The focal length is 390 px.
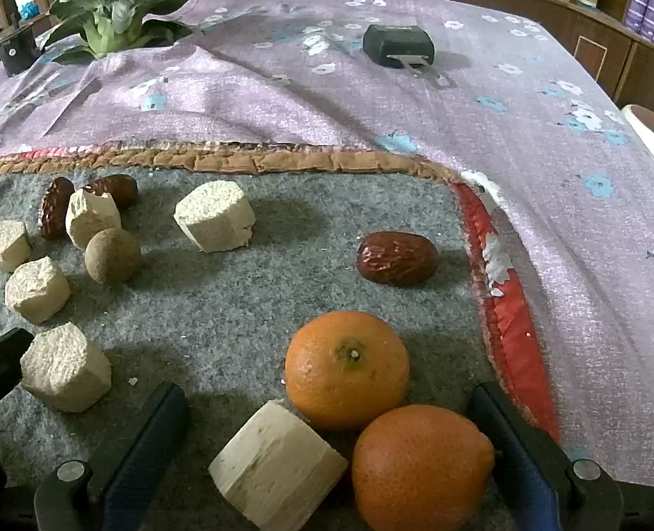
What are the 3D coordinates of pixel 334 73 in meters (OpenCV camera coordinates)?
(0.006, -0.142, 0.267)

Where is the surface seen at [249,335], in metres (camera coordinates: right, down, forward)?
(-0.026, 0.023, 0.128)

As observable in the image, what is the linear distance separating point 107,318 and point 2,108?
0.36 meters

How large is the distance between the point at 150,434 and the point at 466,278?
0.12 metres

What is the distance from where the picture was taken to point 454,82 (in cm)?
26.6

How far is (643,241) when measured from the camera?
0.16 meters

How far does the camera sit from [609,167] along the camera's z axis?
20.0 centimetres

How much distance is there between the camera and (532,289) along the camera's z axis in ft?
0.46

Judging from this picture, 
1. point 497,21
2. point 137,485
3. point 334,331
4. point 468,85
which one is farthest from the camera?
point 497,21

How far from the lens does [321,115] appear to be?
0.667 ft

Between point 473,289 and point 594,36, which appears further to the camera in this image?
point 594,36

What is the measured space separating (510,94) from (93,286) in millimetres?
295

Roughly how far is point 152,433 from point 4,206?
188mm

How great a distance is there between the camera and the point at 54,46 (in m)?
0.41

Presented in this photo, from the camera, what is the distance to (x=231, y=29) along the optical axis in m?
0.35

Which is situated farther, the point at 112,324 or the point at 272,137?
the point at 272,137

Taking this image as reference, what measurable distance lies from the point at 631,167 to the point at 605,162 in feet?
0.07

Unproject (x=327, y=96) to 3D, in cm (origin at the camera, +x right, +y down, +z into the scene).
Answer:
(0.1, -11.1, 24.2)

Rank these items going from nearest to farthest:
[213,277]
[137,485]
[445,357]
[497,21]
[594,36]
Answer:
[137,485]
[445,357]
[213,277]
[497,21]
[594,36]

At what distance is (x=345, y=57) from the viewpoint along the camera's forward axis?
0.944 feet

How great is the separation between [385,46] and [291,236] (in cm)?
20.1

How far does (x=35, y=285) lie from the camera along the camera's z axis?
122mm

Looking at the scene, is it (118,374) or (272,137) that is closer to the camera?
(118,374)
